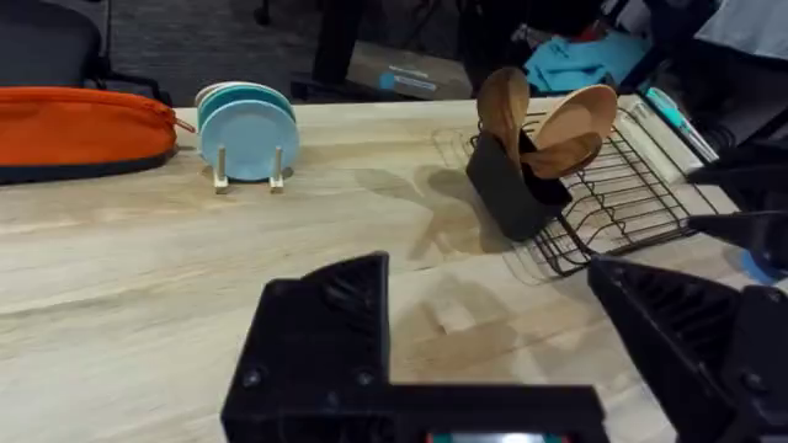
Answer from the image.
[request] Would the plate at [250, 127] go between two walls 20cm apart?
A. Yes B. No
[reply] A
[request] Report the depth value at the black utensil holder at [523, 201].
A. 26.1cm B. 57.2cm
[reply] B
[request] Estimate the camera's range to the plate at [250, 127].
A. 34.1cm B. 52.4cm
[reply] B
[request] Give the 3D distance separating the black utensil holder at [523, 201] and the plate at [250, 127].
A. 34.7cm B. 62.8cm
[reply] A
